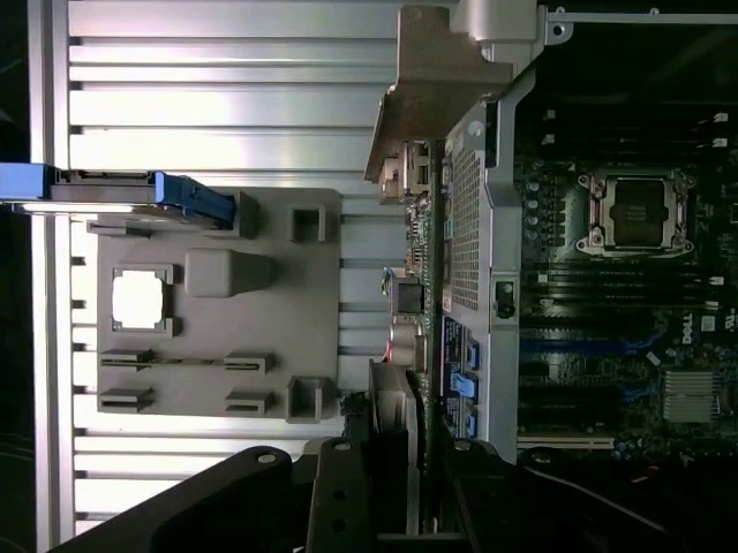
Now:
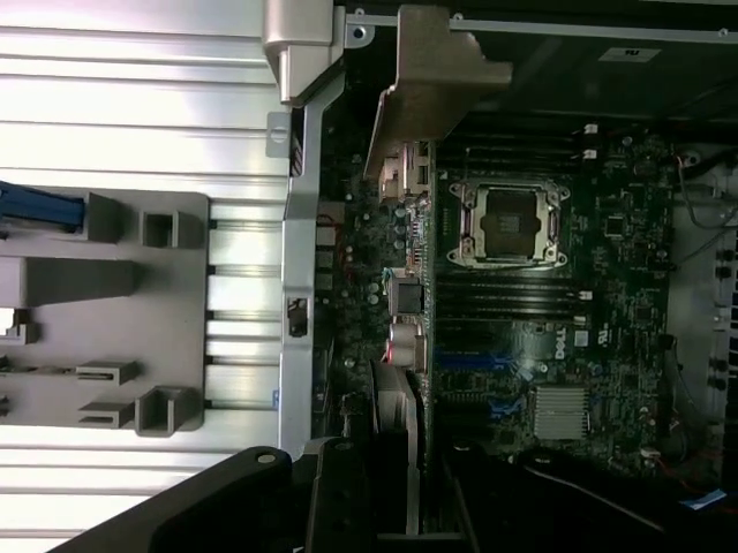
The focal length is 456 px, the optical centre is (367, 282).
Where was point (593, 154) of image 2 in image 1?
[723, 143]
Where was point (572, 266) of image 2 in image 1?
[698, 253]
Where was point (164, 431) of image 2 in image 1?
[311, 418]
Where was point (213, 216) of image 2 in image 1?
[343, 211]
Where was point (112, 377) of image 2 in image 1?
[258, 367]
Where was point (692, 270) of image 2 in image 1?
out of view
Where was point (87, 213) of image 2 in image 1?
[237, 210]
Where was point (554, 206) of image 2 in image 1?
[681, 195]
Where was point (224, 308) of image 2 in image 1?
[352, 300]
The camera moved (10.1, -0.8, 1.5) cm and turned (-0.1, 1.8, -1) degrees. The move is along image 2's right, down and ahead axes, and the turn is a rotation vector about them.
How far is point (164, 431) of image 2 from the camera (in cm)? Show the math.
In image 1: (311, 418)
Lens distortion: small
Without the rotation = (311, 418) rotated by (0.1, -1.8, 1) degrees = (294, 417)
Shift in x = 294 - 164 = 130 px
Pixels from centre = 294 - 367 = -73 px
Depth = (focal length * move right - pixels from centre * move ahead) / shift = (456 * 10.1 - (-73) * 1.5) / 130 = (4605.6 - (-109.5)) / 130 = 4715.1 / 130 = 36.3 cm
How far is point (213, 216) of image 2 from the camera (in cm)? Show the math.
In image 1: (343, 211)
Lens distortion: small
Without the rotation = (343, 211) rotated by (0.1, -1.8, 1) degrees = (330, 209)
Shift in x = 330 - 213 = 117 px
Pixels from centre = 330 - 367 = -37 px
Depth = (focal length * move right - pixels from centre * move ahead) / shift = (456 * 10.1 - (-37) * 1.5) / 117 = (4605.6 - (-55.5)) / 117 = 4661.1 / 117 = 39.8 cm
